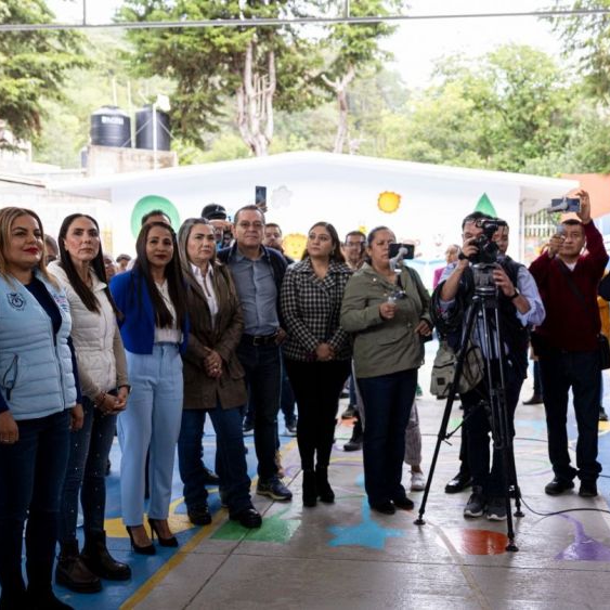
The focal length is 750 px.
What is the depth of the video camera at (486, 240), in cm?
438.3
